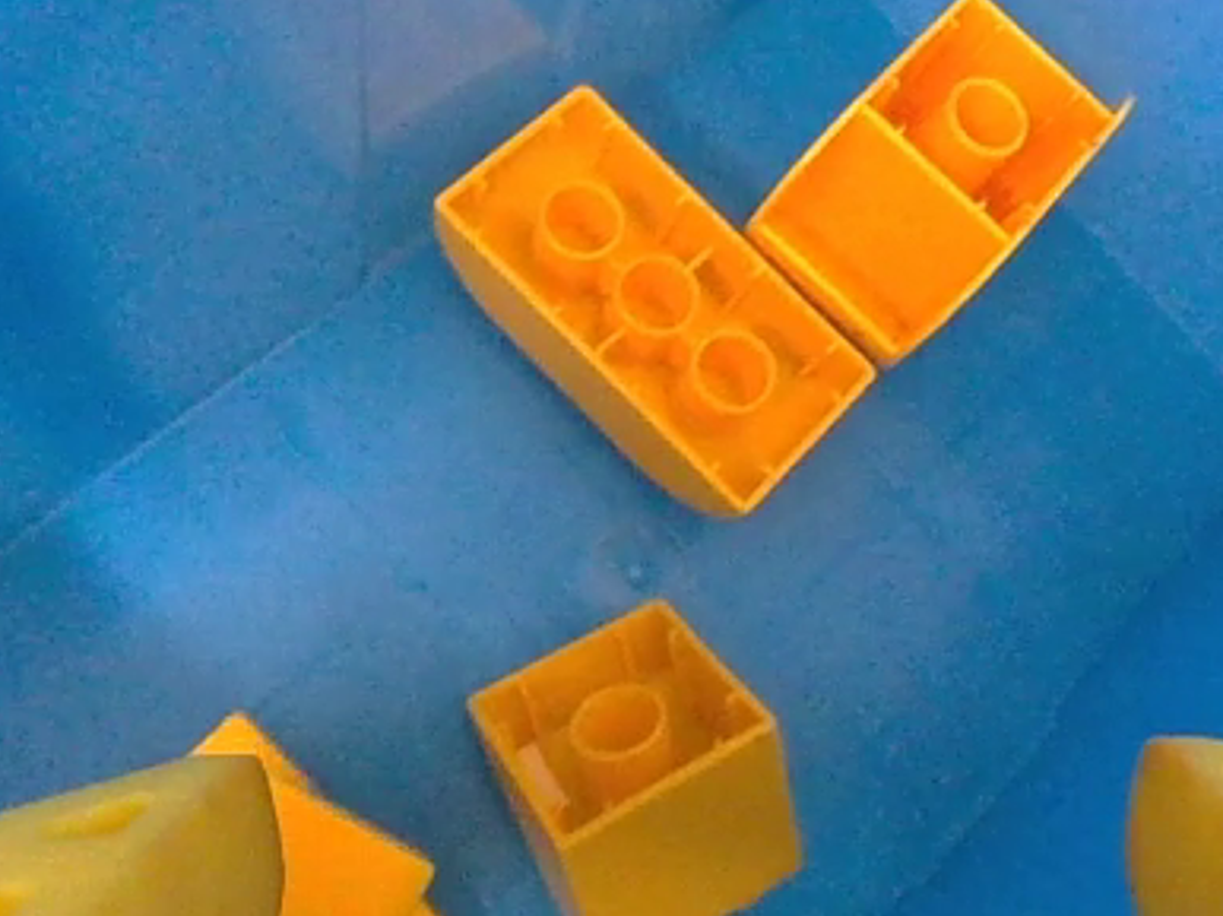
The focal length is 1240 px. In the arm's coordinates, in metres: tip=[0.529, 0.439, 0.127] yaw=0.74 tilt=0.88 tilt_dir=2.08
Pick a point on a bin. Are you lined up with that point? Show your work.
Bin: at (23, 118)
Spot straight below the gripper: (564, 837)
Offset right in the image ≈ -0.058 m
Offset up in the image ≈ 0.055 m
Image right, in the arm's axes = (cos(yaw), sin(yaw)) = (cos(0.74), sin(0.74)) = (0.738, 0.674)
Image up, in the arm's axes = (-sin(yaw), cos(yaw)) = (-0.674, 0.738)
Move = offset right · image right + offset up · image up = -0.058 · (0.738, 0.674) + 0.055 · (-0.674, 0.738) = (-0.080, 0.001) m
New position = tip + move = (0.529, 0.439) + (-0.080, 0.001) = (0.449, 0.440) m
Length of the move = √((-0.080)² + 0.001²) = 0.080 m
Lined up (within 0.02 m)? 0.080 ≥ 0.02, so no
